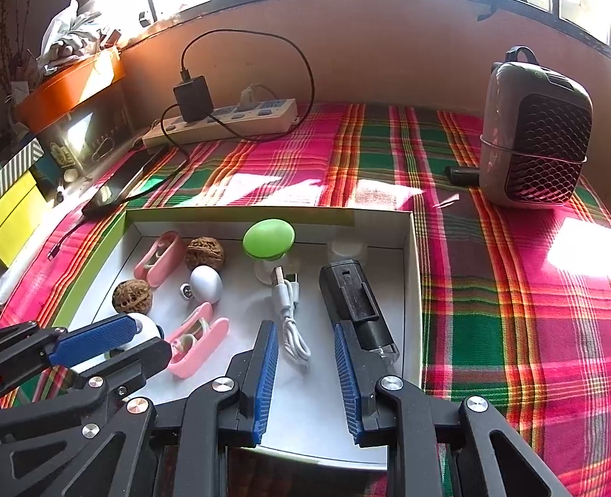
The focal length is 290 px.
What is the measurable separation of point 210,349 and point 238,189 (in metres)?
0.169

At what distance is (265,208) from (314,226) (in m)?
0.036

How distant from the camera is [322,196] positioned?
250mm

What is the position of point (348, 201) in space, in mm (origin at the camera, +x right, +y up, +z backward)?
(37, 40, -241)

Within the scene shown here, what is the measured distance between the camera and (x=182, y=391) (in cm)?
14.5

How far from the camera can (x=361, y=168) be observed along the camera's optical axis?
0.280 metres

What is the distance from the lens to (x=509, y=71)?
5.59 inches

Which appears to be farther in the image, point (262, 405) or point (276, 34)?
point (276, 34)

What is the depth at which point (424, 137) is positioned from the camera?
31.8 cm

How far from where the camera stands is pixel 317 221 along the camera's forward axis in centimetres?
19.3

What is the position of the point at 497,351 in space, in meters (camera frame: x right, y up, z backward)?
(0.118, -0.061, -0.137)

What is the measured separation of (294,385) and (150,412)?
0.095 m

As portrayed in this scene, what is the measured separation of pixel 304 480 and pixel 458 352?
0.111 metres

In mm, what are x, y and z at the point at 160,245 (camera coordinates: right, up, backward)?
(-117, 3, -210)

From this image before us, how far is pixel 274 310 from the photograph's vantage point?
0.582 feet

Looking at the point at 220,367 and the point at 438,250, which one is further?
the point at 438,250

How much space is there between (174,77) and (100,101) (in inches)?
6.25

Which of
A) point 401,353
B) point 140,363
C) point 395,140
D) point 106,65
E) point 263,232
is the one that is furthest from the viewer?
point 106,65

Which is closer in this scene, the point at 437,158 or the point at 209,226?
the point at 209,226

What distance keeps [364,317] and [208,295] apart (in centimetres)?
9.7

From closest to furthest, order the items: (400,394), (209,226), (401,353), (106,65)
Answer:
(400,394), (401,353), (209,226), (106,65)

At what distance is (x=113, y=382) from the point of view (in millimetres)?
92

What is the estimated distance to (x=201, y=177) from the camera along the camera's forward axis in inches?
11.95
